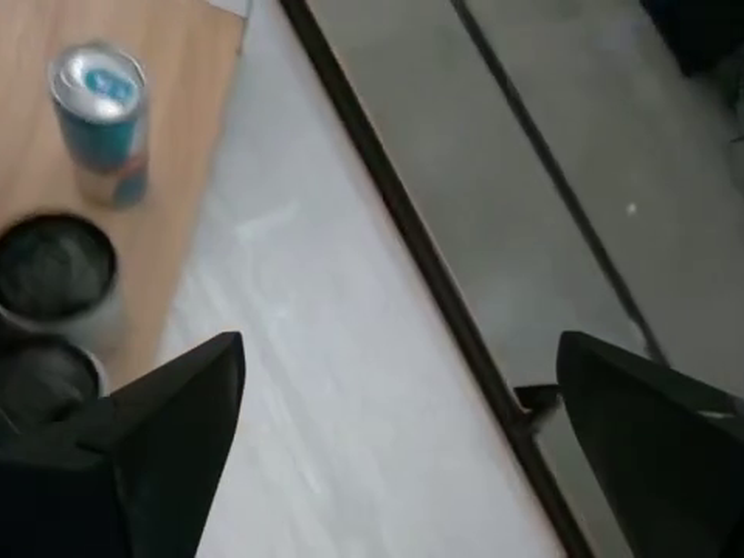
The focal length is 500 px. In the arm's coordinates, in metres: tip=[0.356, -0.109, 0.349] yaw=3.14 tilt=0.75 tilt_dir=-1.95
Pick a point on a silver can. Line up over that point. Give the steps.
Silver can: at (53, 265)
Spot straight below the gripper: (235, 423)
Error right in the picture ≈ -0.110 m
Error up in the picture ≈ 0.062 m
Picture right, in the arm's axes = (cos(yaw), sin(yaw)) = (cos(3.14), sin(3.14)) = (-1.000, 0.002)
Picture up, in the arm's axes = (-sin(yaw), cos(yaw)) = (-0.002, -1.000)
Move = error right · picture right + error up · picture up = -0.110 · (-1.000, 0.002) + 0.062 · (-0.002, -1.000) = (0.110, -0.062) m
Target = tip + move = (0.356, -0.109) + (0.110, -0.062) = (0.466, -0.171) m
Distance to move = √(0.110² + (-0.062)²) = 0.126 m
Lined up already (within 0.02 m)? 0.126 ≥ 0.02, so no
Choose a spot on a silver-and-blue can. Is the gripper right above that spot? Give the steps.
Silver-and-blue can: at (98, 84)
Spot straight below the gripper: (235, 423)
Error right in the picture ≈ -0.110 m
Error up in the picture ≈ 0.175 m
Picture right, in the arm's axes = (cos(yaw), sin(yaw)) = (cos(3.14), sin(3.14)) = (-1.000, 0.002)
Picture up, in the arm's axes = (-sin(yaw), cos(yaw)) = (-0.002, -1.000)
Move = error right · picture right + error up · picture up = -0.110 · (-1.000, 0.002) + 0.175 · (-0.002, -1.000) = (0.110, -0.175) m
Target = tip + move = (0.356, -0.109) + (0.110, -0.175) = (0.466, -0.284) m
Distance to move = √(0.110² + (-0.175)²) = 0.207 m
Lined up (within 0.02 m)? 0.207 ≥ 0.02, so no
